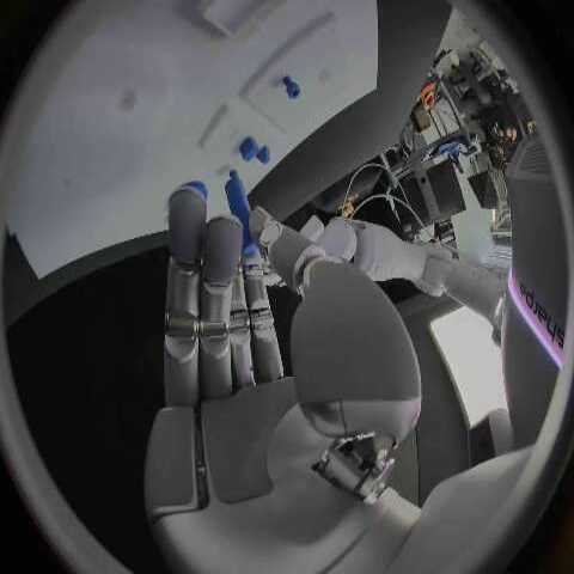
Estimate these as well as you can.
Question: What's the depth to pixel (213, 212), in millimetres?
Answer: 305 mm

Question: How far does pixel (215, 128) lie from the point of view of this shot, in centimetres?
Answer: 13.6 cm

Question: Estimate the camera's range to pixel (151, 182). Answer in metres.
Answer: 0.140 m

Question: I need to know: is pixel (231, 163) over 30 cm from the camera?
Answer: no

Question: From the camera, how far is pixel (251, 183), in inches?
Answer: 11.8 in

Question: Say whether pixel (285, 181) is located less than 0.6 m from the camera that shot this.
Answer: yes

